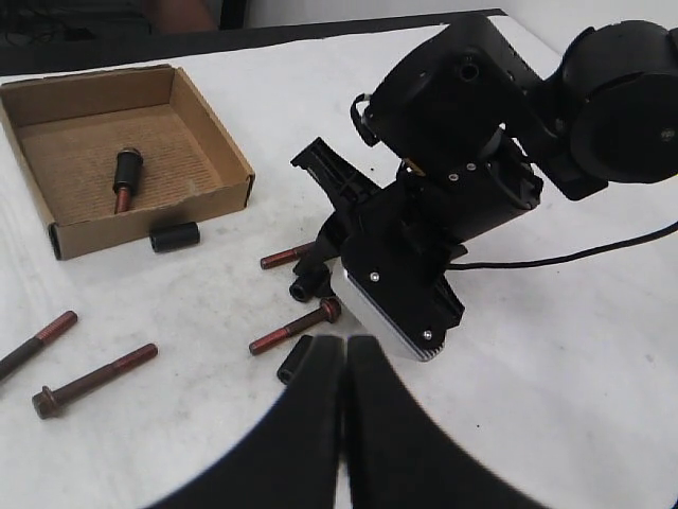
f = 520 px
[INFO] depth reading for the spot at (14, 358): 0.32 m
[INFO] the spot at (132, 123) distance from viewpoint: 0.48 m
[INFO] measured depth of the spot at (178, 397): 0.34 m
